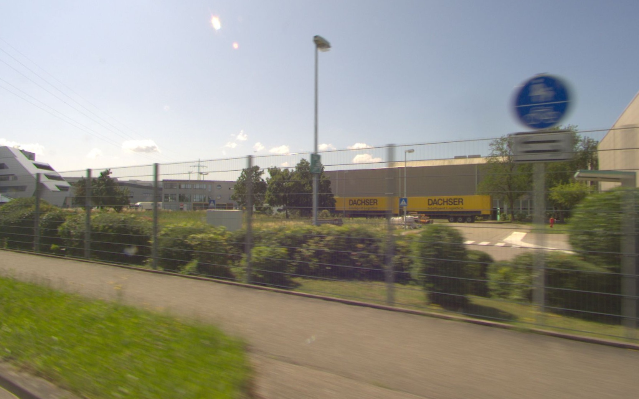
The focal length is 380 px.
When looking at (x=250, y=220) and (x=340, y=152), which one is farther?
(x=250, y=220)

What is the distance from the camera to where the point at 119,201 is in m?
8.20

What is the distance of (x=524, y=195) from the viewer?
6695 cm

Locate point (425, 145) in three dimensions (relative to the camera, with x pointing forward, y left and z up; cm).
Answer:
(478, -135, 67)

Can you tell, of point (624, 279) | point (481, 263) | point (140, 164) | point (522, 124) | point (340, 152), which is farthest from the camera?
point (481, 263)

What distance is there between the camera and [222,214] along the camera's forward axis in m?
19.0

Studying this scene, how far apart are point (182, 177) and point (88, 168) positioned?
334 cm

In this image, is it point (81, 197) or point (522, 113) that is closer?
point (522, 113)

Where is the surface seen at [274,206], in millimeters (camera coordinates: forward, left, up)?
(6102, 736, -114)

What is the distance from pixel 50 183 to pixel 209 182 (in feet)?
19.5

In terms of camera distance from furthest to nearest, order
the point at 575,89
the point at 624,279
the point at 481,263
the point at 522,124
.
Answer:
the point at 481,263 → the point at 624,279 → the point at 522,124 → the point at 575,89

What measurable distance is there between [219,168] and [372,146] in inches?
120

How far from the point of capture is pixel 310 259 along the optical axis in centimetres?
870

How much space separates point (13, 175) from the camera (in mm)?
11015

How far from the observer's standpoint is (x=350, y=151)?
5378 mm

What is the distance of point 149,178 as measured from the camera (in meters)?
7.76

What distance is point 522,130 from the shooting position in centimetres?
457

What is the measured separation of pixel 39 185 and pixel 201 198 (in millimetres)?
6348

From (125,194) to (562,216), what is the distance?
192ft

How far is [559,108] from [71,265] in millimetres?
9257

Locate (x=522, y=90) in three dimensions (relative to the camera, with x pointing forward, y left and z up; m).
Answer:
(4.28, -2.31, 1.19)

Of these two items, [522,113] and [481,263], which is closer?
[522,113]

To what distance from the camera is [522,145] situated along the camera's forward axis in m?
4.25
